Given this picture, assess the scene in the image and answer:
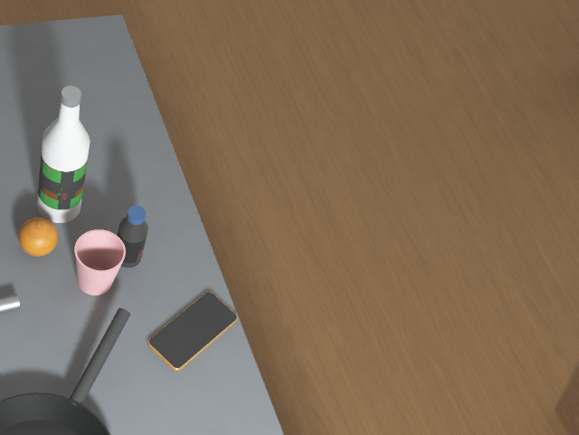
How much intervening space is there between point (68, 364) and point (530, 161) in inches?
86.29

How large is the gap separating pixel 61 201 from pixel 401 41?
213.7 centimetres

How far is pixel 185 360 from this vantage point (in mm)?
1703

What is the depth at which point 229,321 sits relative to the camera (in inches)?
69.52

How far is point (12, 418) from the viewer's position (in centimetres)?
156.9

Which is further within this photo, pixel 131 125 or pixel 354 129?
pixel 354 129

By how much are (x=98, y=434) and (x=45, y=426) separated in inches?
3.35

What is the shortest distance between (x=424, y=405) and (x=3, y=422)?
1.512 m

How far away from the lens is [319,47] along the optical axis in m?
3.530

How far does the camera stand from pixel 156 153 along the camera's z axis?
1944 millimetres

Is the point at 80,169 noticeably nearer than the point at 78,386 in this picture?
No

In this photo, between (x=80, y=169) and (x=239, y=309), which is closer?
(x=80, y=169)

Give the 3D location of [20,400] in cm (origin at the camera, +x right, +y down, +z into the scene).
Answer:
(-40.9, 27.7, 156.3)

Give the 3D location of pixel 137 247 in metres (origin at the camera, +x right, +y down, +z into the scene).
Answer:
(-0.258, 0.051, 1.740)

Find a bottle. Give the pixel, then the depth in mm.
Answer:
[63, 161], 1665 mm

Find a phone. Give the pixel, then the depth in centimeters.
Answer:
(192, 331), 173.7 centimeters

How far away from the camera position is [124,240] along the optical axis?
1724 mm

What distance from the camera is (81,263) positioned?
65.30 inches

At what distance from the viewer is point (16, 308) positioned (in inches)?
65.89
